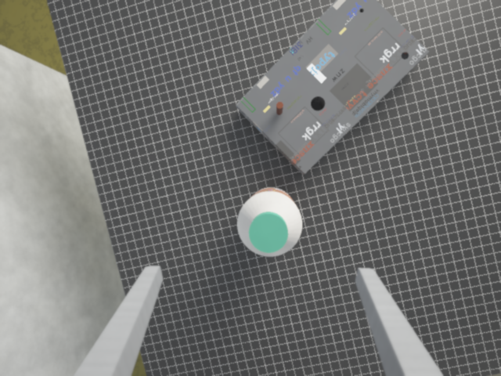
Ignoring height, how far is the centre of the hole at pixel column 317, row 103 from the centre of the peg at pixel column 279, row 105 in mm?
~41 millimeters.
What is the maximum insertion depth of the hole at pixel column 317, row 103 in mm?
~27 millimeters.
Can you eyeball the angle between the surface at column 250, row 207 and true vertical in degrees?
~31 deg.
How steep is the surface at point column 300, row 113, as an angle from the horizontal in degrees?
~0 deg.
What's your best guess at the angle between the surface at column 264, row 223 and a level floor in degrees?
~0 deg.
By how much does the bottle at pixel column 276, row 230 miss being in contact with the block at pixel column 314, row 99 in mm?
~29 millimeters.
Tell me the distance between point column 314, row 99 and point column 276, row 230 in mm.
~170 millimeters.
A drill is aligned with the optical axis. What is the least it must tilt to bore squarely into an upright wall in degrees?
~85 deg.
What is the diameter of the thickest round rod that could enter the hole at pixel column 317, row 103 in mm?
~15 millimeters.
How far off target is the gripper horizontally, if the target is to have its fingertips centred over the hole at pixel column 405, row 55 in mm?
~211 millimeters.
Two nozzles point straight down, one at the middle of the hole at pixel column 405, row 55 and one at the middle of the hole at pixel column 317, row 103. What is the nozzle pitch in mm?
~99 millimeters.
